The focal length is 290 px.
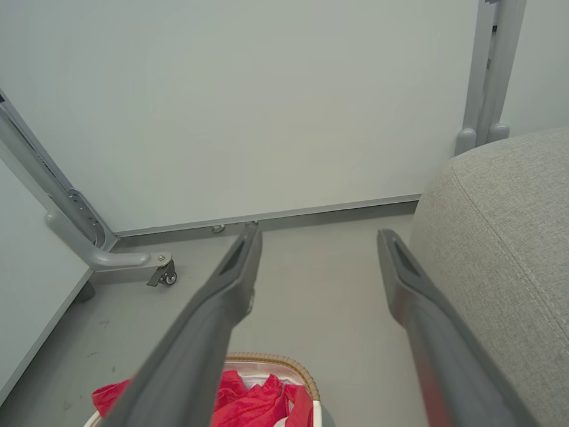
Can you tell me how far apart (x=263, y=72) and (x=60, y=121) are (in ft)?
1.531

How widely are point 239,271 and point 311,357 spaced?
51.2 centimetres

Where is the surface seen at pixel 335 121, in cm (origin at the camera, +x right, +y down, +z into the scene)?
(10.7, -19.3, 60.3)

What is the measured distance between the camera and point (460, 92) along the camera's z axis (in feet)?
1.767

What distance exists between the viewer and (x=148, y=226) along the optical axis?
2.765ft

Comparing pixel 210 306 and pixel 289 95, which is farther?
pixel 289 95

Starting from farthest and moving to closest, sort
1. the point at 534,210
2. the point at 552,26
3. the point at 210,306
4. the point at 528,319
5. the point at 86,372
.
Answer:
the point at 86,372
the point at 552,26
the point at 534,210
the point at 528,319
the point at 210,306

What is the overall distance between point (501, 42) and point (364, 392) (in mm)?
658

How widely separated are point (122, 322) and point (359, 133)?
2.293 ft

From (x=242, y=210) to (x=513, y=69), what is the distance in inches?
26.12

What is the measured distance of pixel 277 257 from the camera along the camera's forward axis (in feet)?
2.464

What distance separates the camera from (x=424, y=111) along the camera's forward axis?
569 millimetres

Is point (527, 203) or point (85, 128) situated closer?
point (527, 203)

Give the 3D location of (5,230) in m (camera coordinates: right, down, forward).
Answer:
(-0.537, 0.034, 0.579)

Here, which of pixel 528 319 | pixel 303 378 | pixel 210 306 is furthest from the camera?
pixel 303 378

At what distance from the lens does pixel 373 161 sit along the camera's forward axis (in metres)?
0.650

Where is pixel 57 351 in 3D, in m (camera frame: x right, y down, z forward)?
(-0.521, 0.318, 0.687)

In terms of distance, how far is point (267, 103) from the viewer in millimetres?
593

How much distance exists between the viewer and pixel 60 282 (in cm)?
67.4

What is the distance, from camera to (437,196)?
1.154ft

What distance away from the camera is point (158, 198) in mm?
775

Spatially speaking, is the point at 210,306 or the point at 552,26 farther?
the point at 552,26

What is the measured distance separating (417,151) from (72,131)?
77.3 cm
